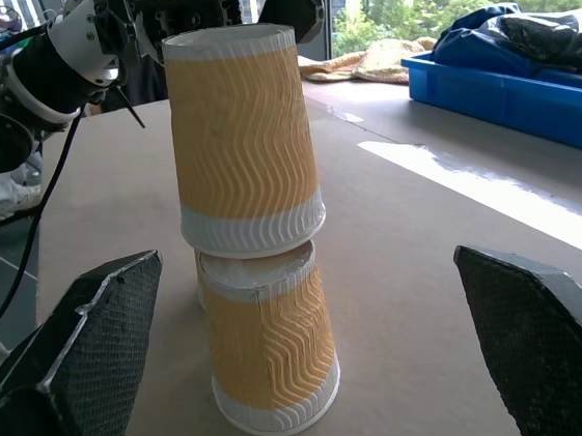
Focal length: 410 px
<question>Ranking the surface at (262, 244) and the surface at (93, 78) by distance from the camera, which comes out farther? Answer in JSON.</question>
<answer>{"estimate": "surface at (93, 78)"}</answer>
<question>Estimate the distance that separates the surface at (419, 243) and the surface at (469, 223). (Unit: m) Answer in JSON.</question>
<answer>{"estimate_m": 0.050}</answer>
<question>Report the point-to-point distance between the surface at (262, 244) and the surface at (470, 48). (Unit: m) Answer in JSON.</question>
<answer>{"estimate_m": 0.467}</answer>
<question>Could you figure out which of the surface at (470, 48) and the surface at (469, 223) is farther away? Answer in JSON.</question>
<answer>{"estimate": "surface at (470, 48)"}</answer>
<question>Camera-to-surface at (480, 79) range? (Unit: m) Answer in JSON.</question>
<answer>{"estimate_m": 0.489}</answer>
